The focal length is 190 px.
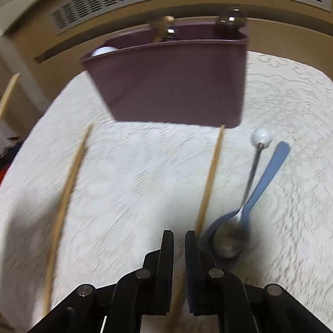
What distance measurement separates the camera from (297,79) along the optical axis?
9.29 inches

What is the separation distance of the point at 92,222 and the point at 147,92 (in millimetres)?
147

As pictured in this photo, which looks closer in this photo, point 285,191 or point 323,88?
point 285,191

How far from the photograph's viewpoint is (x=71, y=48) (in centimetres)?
37.4

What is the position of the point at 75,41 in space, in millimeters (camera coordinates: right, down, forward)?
(-228, -315, 360)

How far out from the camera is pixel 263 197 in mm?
149

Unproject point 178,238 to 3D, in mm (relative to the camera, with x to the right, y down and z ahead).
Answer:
(9, 58, 148)

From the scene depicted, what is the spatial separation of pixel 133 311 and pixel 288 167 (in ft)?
0.58

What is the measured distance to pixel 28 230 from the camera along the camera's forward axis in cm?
18.8

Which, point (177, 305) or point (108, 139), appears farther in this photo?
point (108, 139)

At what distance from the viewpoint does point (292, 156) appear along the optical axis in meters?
0.16

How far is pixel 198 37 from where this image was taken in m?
0.19

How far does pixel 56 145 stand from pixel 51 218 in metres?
0.13

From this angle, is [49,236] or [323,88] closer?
[49,236]

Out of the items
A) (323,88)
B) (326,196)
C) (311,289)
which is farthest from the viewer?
(323,88)

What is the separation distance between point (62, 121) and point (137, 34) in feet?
0.66

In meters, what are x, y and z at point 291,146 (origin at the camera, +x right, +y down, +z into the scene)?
(0.131, -0.025, 0.171)

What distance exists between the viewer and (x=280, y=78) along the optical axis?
24.2 centimetres

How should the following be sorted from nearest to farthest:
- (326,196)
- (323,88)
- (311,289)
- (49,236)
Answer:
(311,289) → (326,196) → (49,236) → (323,88)

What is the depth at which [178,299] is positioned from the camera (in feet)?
0.39

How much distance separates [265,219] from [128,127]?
19.2cm

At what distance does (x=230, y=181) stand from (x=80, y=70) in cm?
48.1

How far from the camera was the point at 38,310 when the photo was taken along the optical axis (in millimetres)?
126
